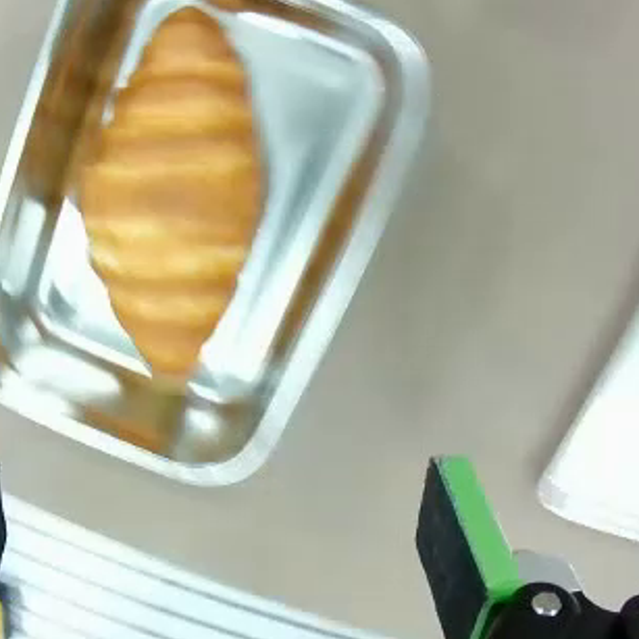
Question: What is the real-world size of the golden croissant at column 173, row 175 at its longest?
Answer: 11.6cm, roughly.

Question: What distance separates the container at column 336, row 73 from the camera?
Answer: Roughly 28.4cm from the viewpoint.

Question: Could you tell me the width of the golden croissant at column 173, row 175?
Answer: Roughly 6.6cm.

